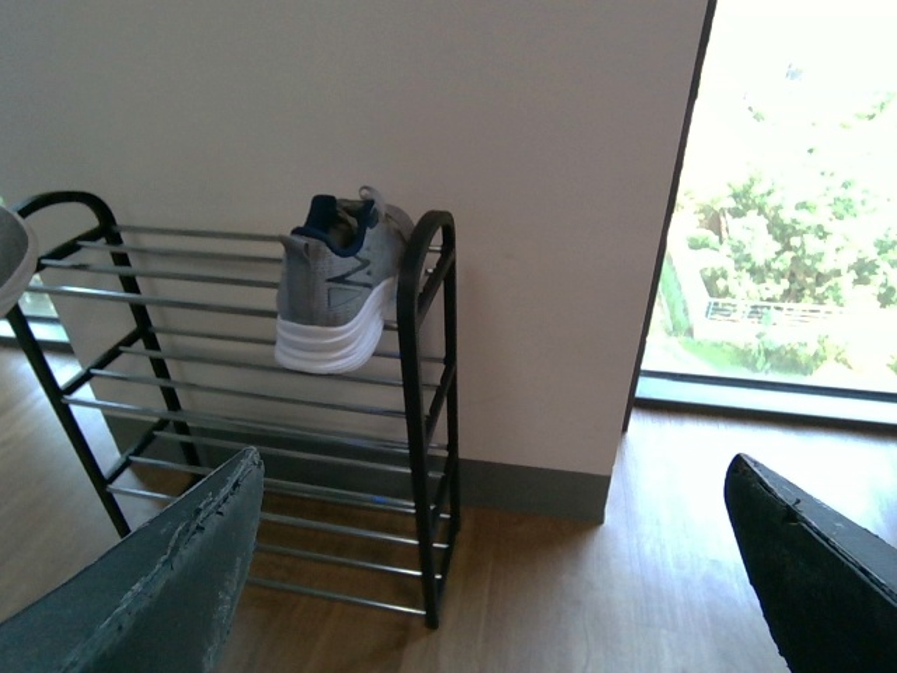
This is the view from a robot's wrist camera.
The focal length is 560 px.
(1) State the distance between the gripper fingertips and the sneaker seen at x=334, y=288. [millimeters] Leave out the unit.
Solution: 399
